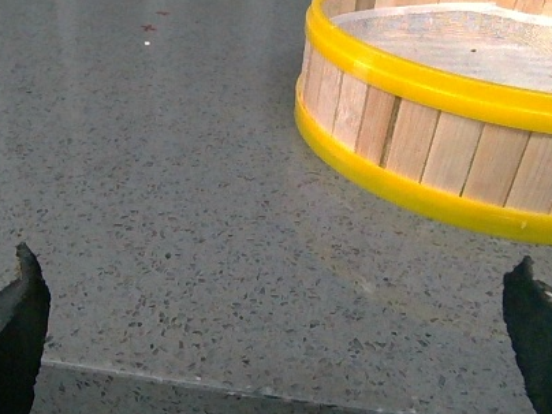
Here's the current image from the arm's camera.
Figure out the distance from the fingertips to the yellow-rimmed wooden steamer basket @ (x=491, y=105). Answer in centimetres. A rough figure will do. Something like 16 centimetres.
